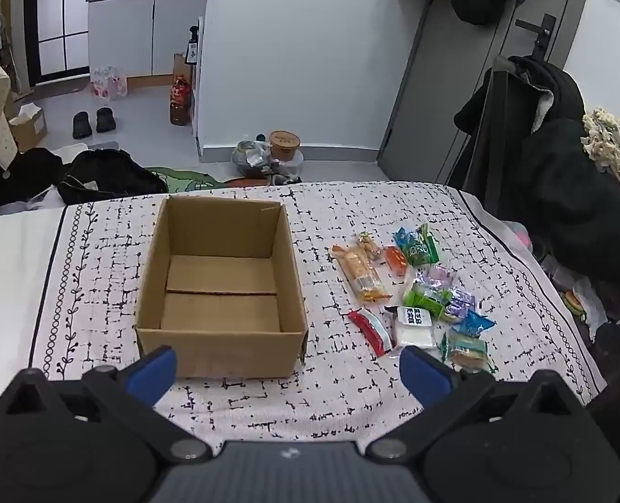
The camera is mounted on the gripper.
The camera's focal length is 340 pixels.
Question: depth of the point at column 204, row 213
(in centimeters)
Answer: 43.0 centimeters

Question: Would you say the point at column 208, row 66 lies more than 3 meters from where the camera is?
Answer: No

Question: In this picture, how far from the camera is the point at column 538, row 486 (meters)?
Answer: 0.038 meters

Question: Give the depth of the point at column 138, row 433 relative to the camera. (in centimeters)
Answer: 5.6 centimeters

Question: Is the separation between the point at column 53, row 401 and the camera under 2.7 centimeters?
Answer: No

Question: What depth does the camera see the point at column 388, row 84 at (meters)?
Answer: 1.524 meters

